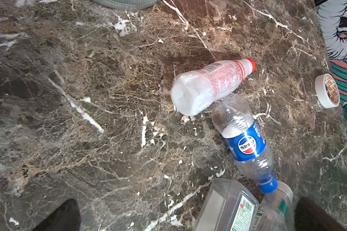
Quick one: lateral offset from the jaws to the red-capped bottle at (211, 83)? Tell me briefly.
Close to 1.5 inches right.
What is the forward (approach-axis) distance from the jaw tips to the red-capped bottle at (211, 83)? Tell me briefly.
8.2 inches.
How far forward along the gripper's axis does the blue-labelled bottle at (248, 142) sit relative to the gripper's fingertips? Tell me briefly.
Roughly 7.7 inches.
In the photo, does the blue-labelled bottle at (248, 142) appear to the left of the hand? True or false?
False
